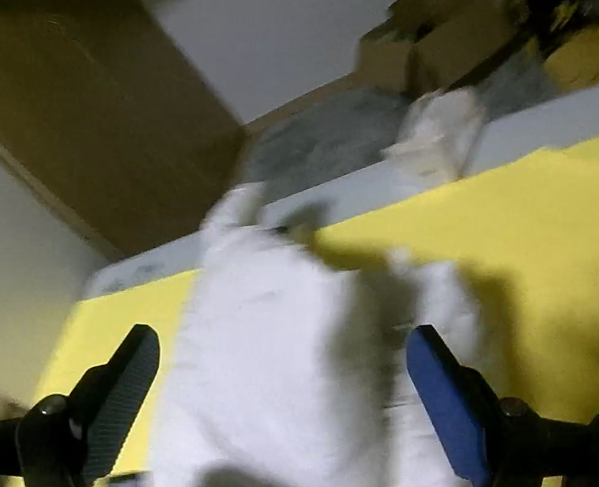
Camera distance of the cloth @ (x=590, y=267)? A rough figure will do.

24 centimetres

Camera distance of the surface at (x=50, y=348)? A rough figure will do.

78 centimetres

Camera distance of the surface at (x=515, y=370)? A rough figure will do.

23 centimetres

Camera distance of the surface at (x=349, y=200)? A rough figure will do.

47 centimetres

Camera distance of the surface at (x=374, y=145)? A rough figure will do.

123 centimetres

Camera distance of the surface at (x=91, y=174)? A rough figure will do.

104 centimetres

